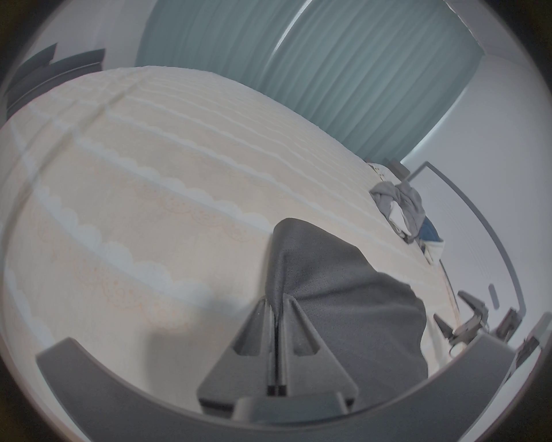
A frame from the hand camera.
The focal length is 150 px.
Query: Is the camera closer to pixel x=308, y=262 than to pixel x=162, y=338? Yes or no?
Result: No
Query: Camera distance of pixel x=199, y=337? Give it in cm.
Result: 6.7cm
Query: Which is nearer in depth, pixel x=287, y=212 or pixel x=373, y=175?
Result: Pixel x=287, y=212
